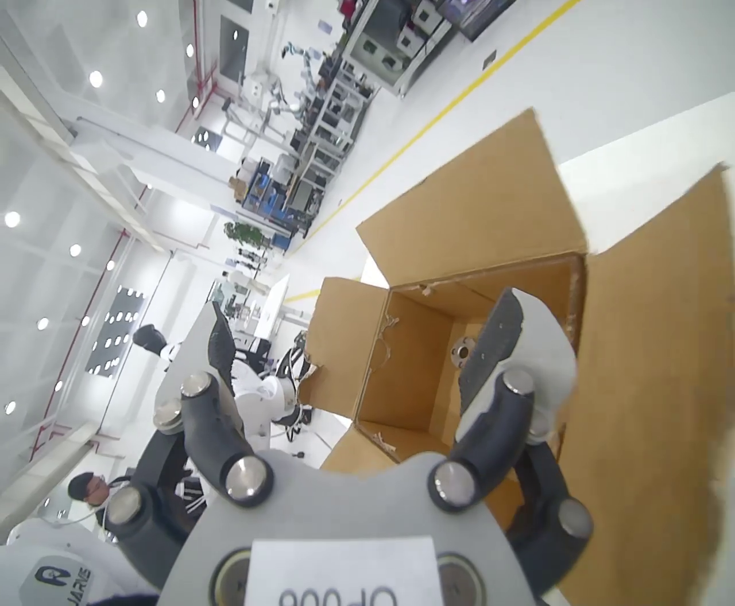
Query: I'd like to know the distance between point x=147, y=82 and point x=512, y=85. (Unit: feet) No need to be exact. Just the number.
Result: 26
Query: I'd like to know the distance between point x=328, y=220 and point x=136, y=423. (Unit: feet) No need to be exact. Just the number.
Result: 24
Query: I'd like to know the distance between point x=204, y=80 and point x=434, y=249. (Unit: feet) No need to be exact. Just the number.
Result: 31
Query: Which is at a greater distance from the camera, point x=512, y=85 or point x=328, y=220?
Result: point x=328, y=220
